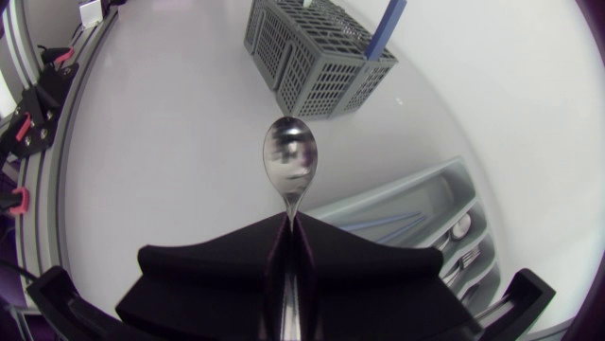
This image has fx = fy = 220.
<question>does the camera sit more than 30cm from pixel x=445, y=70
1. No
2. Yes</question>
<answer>2.</answer>
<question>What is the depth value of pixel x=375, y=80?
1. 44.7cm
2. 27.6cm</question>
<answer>2.</answer>
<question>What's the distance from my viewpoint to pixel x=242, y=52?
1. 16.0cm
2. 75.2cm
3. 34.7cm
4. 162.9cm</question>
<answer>3.</answer>
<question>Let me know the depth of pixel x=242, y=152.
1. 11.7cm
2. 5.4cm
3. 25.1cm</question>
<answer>3.</answer>
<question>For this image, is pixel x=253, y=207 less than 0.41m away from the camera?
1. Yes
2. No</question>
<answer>1.</answer>
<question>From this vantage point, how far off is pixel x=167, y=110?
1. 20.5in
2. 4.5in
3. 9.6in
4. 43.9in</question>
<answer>3.</answer>
